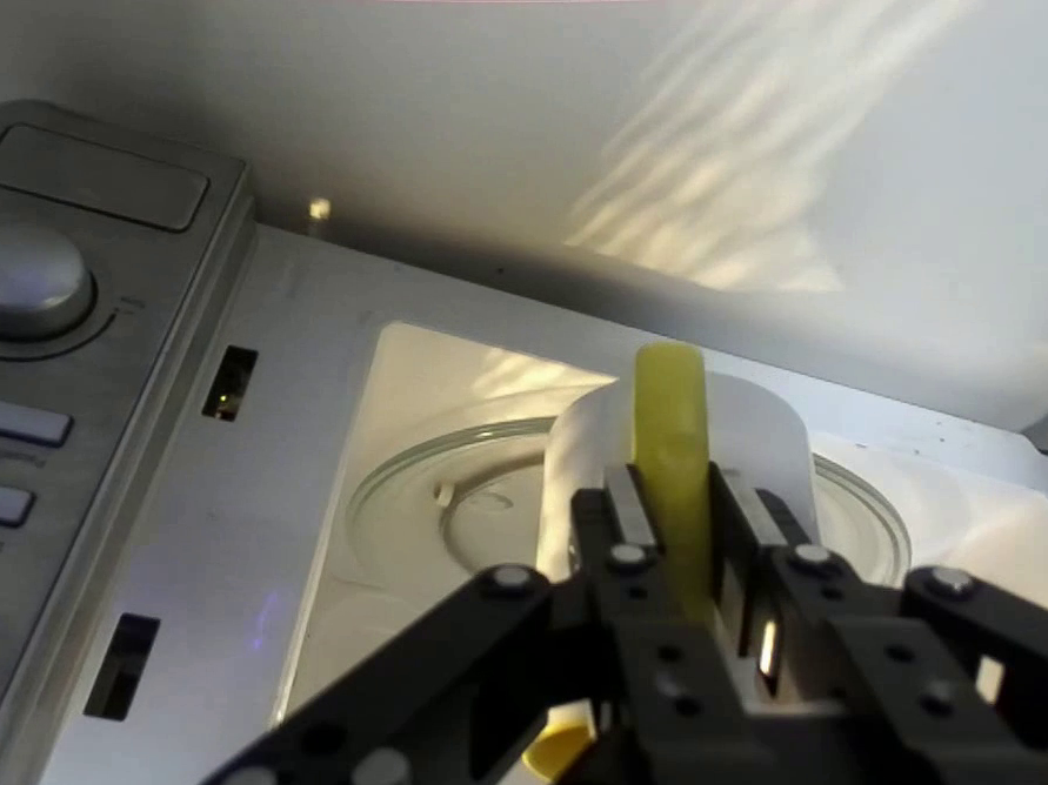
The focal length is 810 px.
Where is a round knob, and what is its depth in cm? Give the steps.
Position in the image: (22, 282)
Opposite edges: (8, 222), (37, 341)
Size in the image = √((37 − 8)² + (341 − 222)²) = 122 px
Physical size ≈ 3.3 cm
Distance from the camera = focal length × physical size ÷ size in the image = 810 × 3.3 ÷ 122 = 21.9 cm
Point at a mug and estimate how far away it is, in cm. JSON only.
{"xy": [762, 435], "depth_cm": 19.2}
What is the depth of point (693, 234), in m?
0.289
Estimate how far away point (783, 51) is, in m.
0.229
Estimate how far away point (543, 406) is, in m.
0.304
